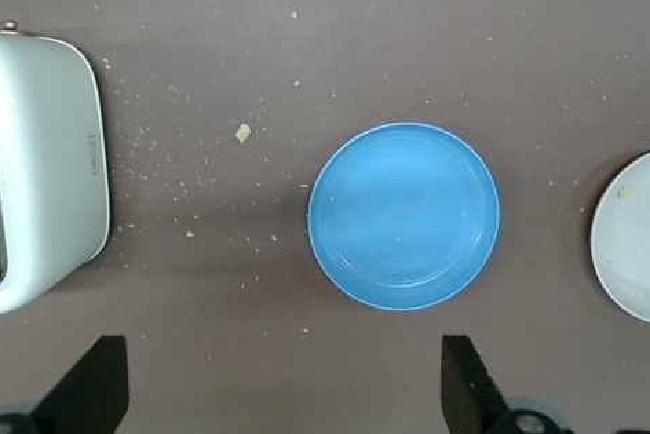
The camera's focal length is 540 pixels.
Operator: What is the distance that the fingertips are from the white toaster?
Robot: 33.1 cm.
Operator: What is the distance that the fingertips are from the blue plate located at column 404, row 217?
Robot: 41.5 cm.
